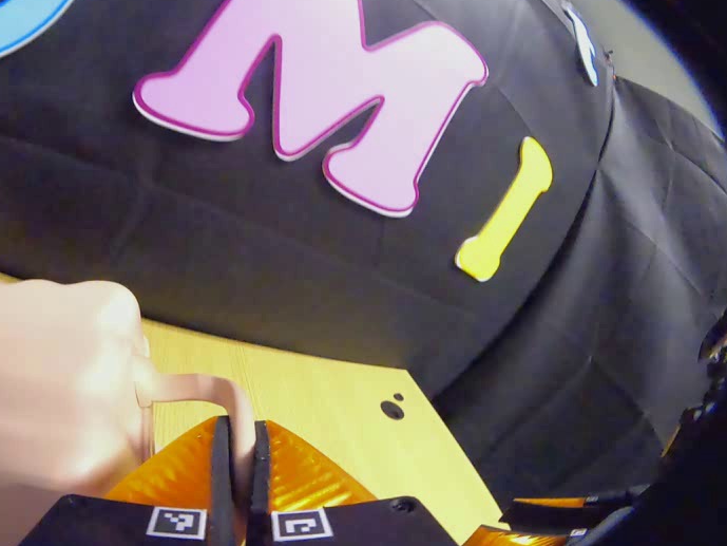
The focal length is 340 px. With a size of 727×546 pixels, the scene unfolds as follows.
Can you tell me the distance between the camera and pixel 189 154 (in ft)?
0.971

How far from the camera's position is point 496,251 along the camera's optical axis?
643mm

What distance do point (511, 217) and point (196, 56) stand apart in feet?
1.911

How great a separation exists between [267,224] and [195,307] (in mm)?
172

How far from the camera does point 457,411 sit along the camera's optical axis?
0.895 metres

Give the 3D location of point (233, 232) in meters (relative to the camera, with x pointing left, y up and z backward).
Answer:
(0.149, 0.054, -0.375)

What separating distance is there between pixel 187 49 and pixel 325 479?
369 millimetres

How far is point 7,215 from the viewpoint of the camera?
22.3 centimetres

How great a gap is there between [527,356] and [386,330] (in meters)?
0.484

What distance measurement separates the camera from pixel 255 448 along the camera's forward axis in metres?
0.102

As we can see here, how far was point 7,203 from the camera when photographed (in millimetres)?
215

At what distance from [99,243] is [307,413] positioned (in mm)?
425

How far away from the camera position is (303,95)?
1.015ft

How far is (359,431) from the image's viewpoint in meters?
0.542

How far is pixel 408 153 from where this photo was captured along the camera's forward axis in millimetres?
413

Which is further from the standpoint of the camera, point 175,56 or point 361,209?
point 361,209

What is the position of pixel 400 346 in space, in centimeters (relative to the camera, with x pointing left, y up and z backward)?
(-8.2, -16.8, -68.8)

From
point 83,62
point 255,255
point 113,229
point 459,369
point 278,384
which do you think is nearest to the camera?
point 83,62

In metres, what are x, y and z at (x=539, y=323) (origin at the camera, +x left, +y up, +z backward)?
(-0.493, -0.147, -0.828)

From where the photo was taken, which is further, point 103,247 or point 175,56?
point 103,247

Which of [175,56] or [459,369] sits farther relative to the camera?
[459,369]

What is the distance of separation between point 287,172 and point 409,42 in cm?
24.7

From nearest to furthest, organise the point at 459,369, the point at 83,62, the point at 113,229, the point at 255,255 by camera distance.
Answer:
the point at 83,62 < the point at 113,229 < the point at 255,255 < the point at 459,369
